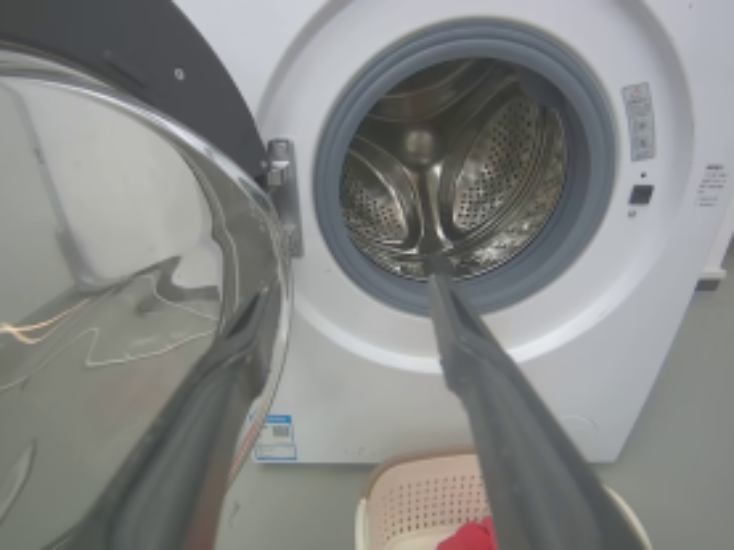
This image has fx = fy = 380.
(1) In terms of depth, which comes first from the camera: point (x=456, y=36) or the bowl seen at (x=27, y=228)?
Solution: bowl seen at (x=27, y=228)
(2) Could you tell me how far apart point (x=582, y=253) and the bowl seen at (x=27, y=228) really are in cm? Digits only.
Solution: 52.2
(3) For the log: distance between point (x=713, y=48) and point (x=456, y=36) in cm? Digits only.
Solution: 24.6
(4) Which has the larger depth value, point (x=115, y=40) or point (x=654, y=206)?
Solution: point (x=654, y=206)
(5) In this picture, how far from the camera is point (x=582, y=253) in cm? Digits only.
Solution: 46.3
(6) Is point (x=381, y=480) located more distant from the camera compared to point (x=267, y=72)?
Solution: yes
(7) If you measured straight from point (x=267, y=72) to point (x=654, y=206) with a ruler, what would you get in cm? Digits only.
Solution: 45.2
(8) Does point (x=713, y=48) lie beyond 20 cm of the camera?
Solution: yes
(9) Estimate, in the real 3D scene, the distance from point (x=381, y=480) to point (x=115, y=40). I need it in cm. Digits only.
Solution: 51.4
